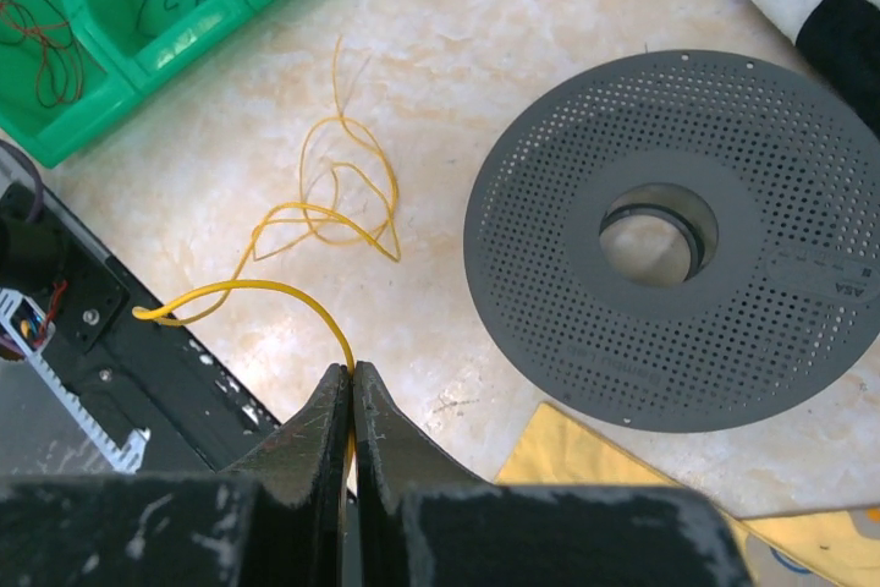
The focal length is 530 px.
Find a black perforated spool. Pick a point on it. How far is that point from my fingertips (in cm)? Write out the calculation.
Where the fingertips would meet: pixel (352, 370), depth ≈ 14.9 cm
Black perforated spool: pixel (692, 357), depth ≈ 26.1 cm
Ahead = object depth − fingertip depth = 26.1 − 14.9 = 11.2 cm
Right of the fingertips ≈ 16.6 cm
Down from the fingertips ≈ 1.0 cm
Straight-line distance = √(ahead² + right² + down²) = √(11.2² + 16.6² + 1.0²) = 20.0 cm
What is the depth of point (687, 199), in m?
0.281
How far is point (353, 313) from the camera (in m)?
0.392
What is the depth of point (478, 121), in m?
0.378
